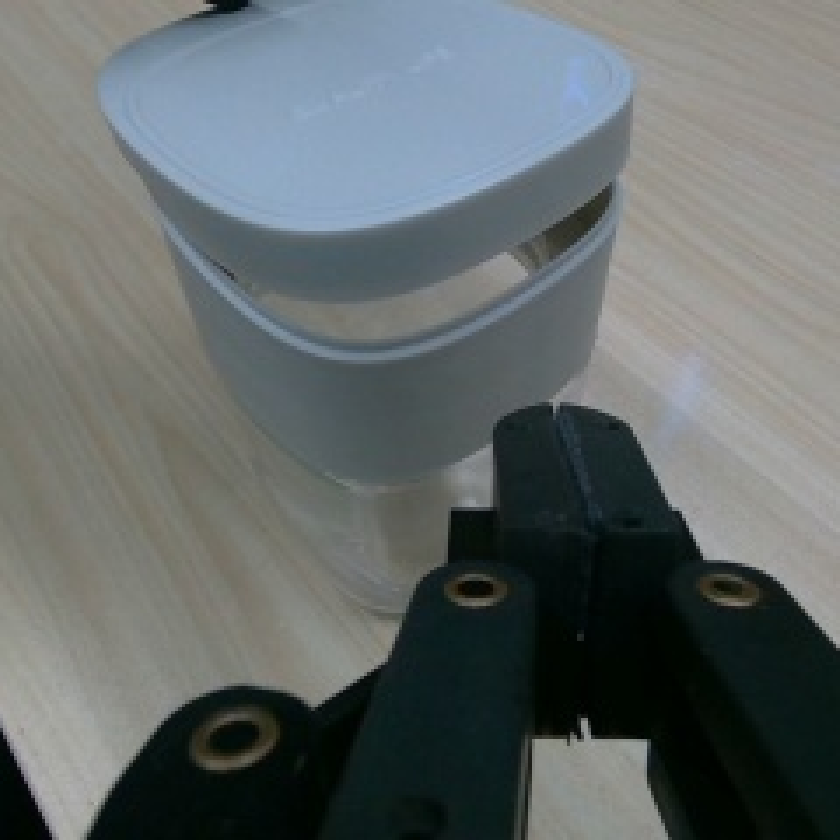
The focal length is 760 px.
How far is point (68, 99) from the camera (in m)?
0.317
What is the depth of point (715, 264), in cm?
27.3
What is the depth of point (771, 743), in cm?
5.3
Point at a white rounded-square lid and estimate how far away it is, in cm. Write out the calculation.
Position in the image: (362, 138)
Edge pixels: (124, 150), (624, 150)
Size in pixels = 624 − 124 = 500 px
Actual size ≈ 7.8 cm
Distance = focal length × actual size ÷ size in pixels = 760 × 7.8 ÷ 500 = 11.9 cm
